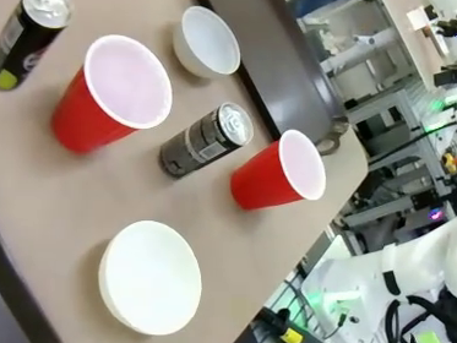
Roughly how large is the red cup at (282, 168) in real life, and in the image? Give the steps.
True size: about 12.7 cm
Opposite edges: (232, 176), (322, 162)
Size in the image = sqrt((322 - 232)^2 + (176 - 162)^2) = 91 px
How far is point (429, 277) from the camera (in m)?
0.815
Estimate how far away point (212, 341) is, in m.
0.506
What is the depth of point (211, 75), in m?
0.620
